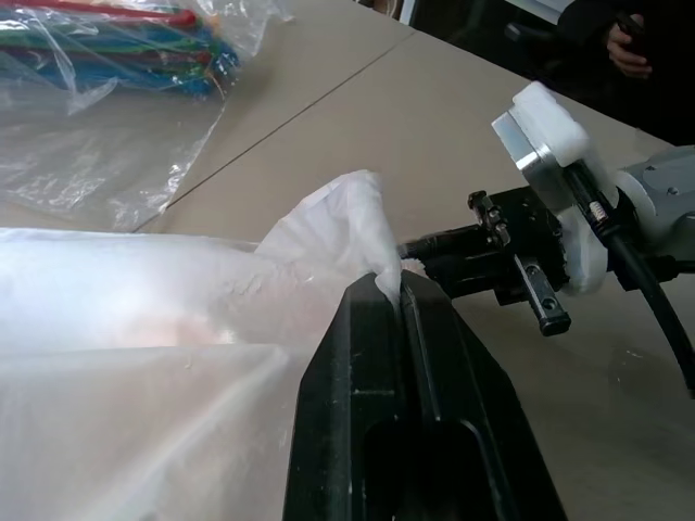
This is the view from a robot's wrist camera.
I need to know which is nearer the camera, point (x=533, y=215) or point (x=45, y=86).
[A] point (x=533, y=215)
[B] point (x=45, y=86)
A
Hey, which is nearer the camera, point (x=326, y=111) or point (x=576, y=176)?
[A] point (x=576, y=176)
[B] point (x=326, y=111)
A
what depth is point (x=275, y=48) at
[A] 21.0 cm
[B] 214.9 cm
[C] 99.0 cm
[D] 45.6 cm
D
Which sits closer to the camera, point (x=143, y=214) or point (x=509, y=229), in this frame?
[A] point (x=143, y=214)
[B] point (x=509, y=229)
B
